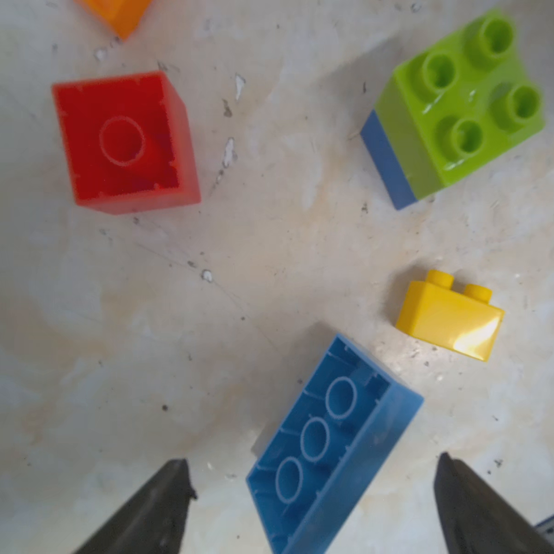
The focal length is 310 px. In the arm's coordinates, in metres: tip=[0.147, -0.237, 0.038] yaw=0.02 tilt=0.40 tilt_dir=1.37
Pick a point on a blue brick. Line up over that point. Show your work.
Blue brick: pixel (334, 440)
Where the gripper would land: (303, 457)
Error right in the picture ≈ 0.009 m
Error up in the picture ≈ 0.007 m
Picture right, in the arm's axes = (cos(yaw), sin(yaw)) = (cos(0.02), sin(0.02)) = (1.000, 0.020)
Picture up, in the arm's axes = (-sin(yaw), cos(yaw)) = (-0.020, 1.000)
Move = error right * picture right + error up * picture up = 0.009 * (1.000, 0.020) + 0.007 * (-0.020, 1.000) = (0.009, 0.007) m
Goal = tip + move = (0.147, -0.237) + (0.009, 0.007) = (0.156, -0.230) m
Distance to move = sqrt(0.009^2 + 0.007^2) = 0.011 m
Already lined up (within 0.02 m)? 0.011 < 0.02, so yes
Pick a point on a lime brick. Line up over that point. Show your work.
Lime brick: pixel (466, 100)
Where the gripper would land: (303, 457)
Error right in the picture ≈ 0.040 m
Error up in the picture ≈ 0.096 m
Picture right, in the arm's axes = (cos(yaw), sin(yaw)) = (cos(0.02), sin(0.02)) = (1.000, 0.020)
Picture up, in the arm's axes = (-sin(yaw), cos(yaw)) = (-0.020, 1.000)
Move = error right * picture right + error up * picture up = 0.040 * (1.000, 0.020) + 0.096 * (-0.020, 1.000) = (0.038, 0.097) m
Goal = tip + move = (0.147, -0.237) + (0.038, 0.097) = (0.185, -0.140) m
Distance to move = sqrt(0.038^2 + 0.097^2) = 0.104 m
Already lined up (within 0.02 m)? 0.104 >= 0.02, so no
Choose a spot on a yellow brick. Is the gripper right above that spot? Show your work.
Yellow brick: pixel (450, 317)
Where the gripper would land: (303, 457)
Error right in the picture ≈ 0.051 m
Error up in the picture ≈ 0.042 m
Picture right, in the arm's axes = (cos(yaw), sin(yaw)) = (cos(0.02), sin(0.02)) = (1.000, 0.020)
Picture up, in the arm's axes = (-sin(yaw), cos(yaw)) = (-0.020, 1.000)
Move = error right * picture right + error up * picture up = 0.051 * (1.000, 0.020) + 0.042 * (-0.020, 1.000) = (0.050, 0.043) m
Goal = tip + move = (0.147, -0.237) + (0.050, 0.043) = (0.197, -0.194) m
Distance to move = sqrt(0.050^2 + 0.043^2) = 0.066 m
Lined up (within 0.02 m)? 0.066 >= 0.02, so no
